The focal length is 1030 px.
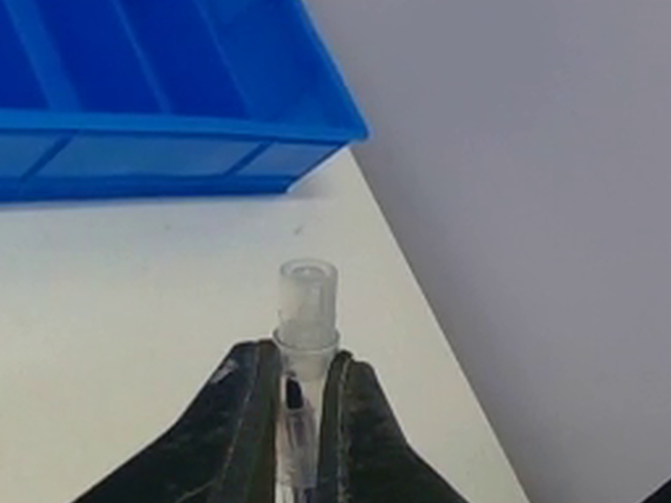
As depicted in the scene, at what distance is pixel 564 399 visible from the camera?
0.818 meters

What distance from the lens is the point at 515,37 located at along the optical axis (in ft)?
2.703

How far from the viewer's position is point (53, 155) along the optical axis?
0.532m

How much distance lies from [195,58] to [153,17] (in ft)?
0.159

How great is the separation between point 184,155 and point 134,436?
169mm

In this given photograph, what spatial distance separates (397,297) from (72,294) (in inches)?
12.28

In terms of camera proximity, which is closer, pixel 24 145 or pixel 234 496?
pixel 234 496

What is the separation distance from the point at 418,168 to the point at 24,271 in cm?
41.8

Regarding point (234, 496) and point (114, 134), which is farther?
point (114, 134)

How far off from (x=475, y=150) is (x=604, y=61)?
0.416 ft

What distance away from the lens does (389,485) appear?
0.093 meters

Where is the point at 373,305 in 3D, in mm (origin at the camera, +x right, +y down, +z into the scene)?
(29, 41, 776)

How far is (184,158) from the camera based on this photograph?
0.615 metres

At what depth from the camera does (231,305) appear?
0.656m

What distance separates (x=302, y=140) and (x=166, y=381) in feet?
0.610

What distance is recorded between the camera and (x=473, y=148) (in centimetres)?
85.1

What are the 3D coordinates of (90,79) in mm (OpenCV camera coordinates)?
(-150, -105, 631)

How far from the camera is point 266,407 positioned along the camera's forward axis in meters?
0.119

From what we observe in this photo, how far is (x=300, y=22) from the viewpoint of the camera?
29.06 inches

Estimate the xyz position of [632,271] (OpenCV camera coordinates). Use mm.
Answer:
(226, 15, 781)
